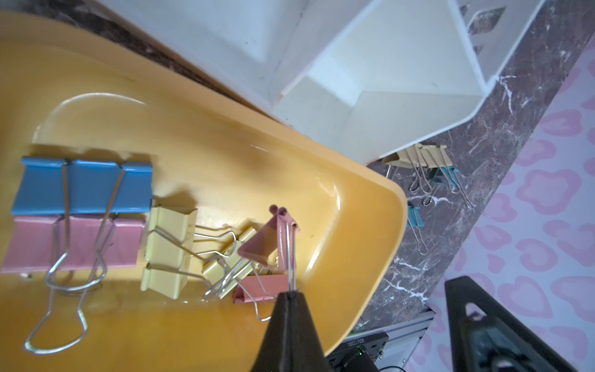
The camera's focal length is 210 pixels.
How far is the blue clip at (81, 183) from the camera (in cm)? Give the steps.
Real size ≈ 2.6 cm
Edges: (81, 160), (81, 213)
Apparent size = 213 - 160 = 53 px
Depth = focal length · real size / apparent size = 210 · 2.6 / 53 = 10.3 cm
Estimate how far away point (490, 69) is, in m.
0.108
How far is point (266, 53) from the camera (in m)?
0.110
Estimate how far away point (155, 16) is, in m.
0.086
